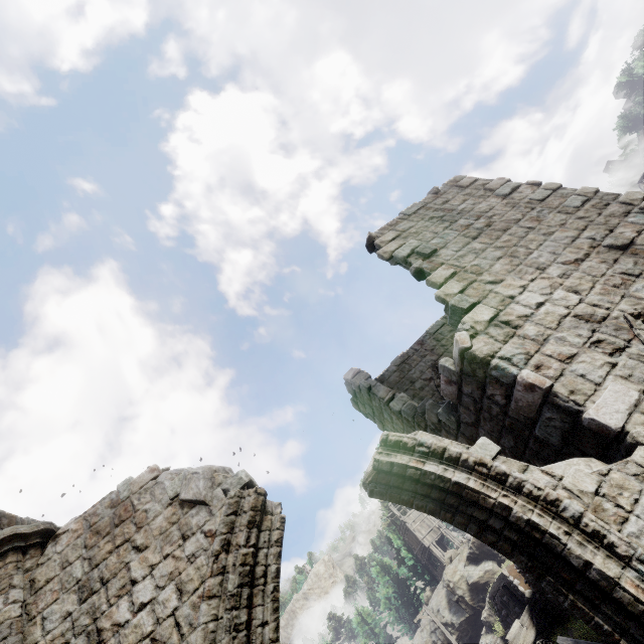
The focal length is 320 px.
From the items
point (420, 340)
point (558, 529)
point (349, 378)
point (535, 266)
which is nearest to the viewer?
point (558, 529)

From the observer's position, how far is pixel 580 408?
4184 millimetres

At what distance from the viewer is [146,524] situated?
4438 millimetres

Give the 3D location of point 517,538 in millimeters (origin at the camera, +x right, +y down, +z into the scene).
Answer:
(2111, 2339, 3473)

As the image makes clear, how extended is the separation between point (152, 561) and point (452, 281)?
6.56 m

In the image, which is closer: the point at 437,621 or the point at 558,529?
the point at 558,529

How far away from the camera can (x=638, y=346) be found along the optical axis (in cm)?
455

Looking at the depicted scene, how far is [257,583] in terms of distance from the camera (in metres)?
3.73

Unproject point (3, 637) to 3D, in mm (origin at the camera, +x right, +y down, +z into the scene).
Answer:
(-3666, 3632, 3707)

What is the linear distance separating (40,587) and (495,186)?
12.0m

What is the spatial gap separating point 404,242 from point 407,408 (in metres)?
4.27

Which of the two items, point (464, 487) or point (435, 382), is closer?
point (464, 487)

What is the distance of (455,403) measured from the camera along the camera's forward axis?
20.7 feet

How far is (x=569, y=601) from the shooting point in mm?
3145

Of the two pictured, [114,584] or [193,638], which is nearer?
[193,638]

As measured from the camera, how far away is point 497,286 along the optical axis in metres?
6.11

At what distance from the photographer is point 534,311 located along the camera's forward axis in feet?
17.9

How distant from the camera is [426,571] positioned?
145 feet

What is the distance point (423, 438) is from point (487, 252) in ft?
15.4

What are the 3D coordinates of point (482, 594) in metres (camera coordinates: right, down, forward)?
(13.43, 22.77, 26.94)

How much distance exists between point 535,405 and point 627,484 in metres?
1.30

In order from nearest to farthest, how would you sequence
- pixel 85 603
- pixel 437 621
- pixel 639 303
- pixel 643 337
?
pixel 85 603
pixel 643 337
pixel 639 303
pixel 437 621

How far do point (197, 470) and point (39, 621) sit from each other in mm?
2288
